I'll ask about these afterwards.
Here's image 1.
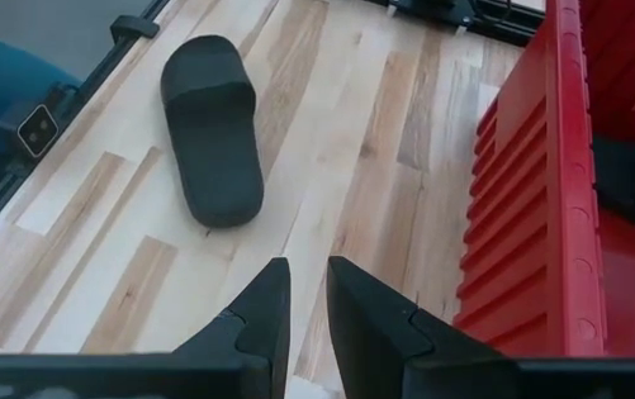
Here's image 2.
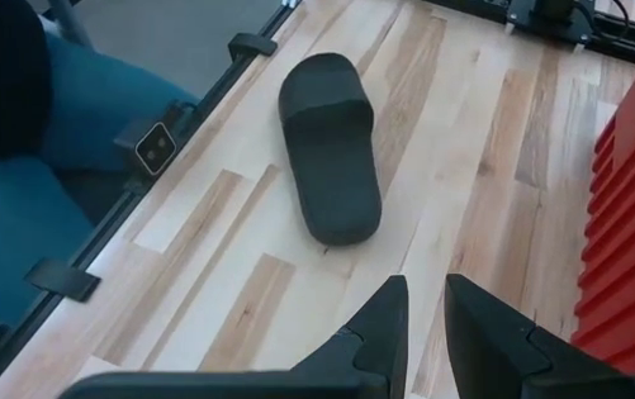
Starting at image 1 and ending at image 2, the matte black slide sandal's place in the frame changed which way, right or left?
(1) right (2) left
1
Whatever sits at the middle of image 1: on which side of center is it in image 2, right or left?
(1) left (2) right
2
